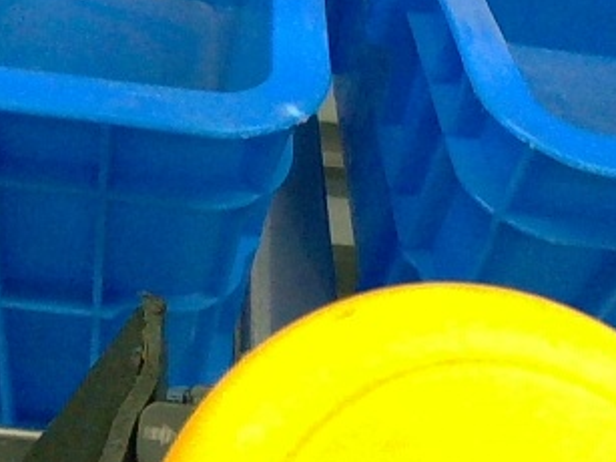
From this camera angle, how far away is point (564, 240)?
0.22 m

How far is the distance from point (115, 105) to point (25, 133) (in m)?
0.03

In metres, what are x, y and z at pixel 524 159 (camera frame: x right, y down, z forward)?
(0.053, -0.018, 0.203)

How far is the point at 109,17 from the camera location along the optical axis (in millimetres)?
468

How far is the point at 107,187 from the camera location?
0.638 feet

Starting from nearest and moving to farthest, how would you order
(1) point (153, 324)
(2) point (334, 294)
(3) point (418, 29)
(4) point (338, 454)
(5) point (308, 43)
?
(4) point (338, 454), (1) point (153, 324), (5) point (308, 43), (3) point (418, 29), (2) point (334, 294)

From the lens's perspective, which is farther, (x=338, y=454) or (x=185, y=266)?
(x=185, y=266)

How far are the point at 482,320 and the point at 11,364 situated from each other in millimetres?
207

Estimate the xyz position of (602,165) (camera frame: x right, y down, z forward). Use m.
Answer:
(0.068, -0.016, 0.195)

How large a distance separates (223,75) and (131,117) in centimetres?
27.1

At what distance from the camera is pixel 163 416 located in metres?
0.08

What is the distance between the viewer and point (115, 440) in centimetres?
7.8

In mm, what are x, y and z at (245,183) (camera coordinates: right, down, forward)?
(-16, -12, 199)

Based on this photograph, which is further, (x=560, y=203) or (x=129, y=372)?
(x=560, y=203)

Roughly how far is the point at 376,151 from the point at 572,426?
0.851 ft

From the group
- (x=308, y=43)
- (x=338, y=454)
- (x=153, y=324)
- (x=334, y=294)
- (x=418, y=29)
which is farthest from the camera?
(x=334, y=294)

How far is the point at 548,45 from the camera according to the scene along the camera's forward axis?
21.29 inches

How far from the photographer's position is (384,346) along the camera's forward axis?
7.5 cm

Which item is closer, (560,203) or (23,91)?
(23,91)

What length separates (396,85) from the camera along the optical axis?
0.30 meters

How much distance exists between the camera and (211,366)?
0.862 ft

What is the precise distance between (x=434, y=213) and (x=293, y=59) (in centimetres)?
7.7

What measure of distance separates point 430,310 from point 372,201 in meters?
0.25
